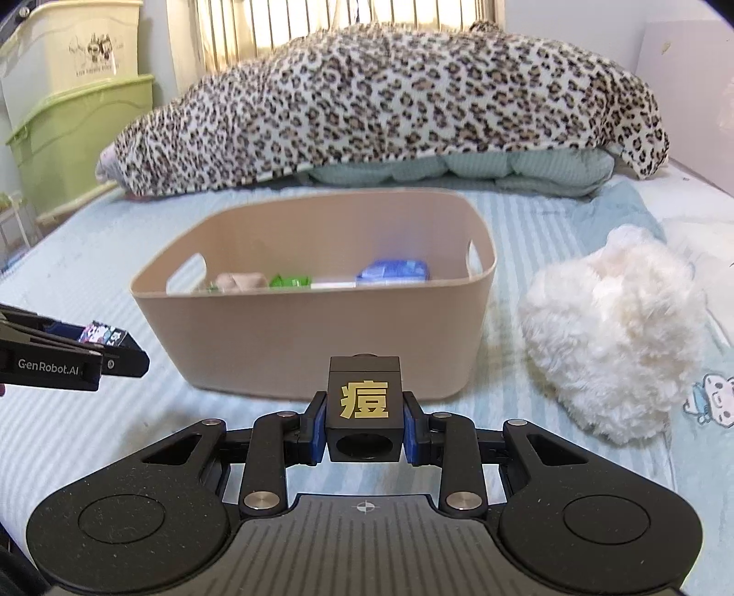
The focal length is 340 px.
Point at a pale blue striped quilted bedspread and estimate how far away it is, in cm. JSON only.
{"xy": [92, 259], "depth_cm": 55.5}
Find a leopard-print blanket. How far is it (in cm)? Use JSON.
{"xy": [358, 94], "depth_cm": 56.7}
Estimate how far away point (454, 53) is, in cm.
50.1
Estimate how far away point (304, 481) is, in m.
0.225
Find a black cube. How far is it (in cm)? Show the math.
Position in the image: (365, 385)
Opposite edges: (364, 355), (364, 461)
Size in pixels = 461 - 355 = 106 px
Real size ≈ 4.3 cm
Depth = focal length × real size / size in pixels = 340 × 4.3 / 106 = 13.8 cm
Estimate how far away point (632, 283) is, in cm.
18.3
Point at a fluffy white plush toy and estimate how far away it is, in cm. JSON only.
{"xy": [613, 321], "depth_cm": 20.0}
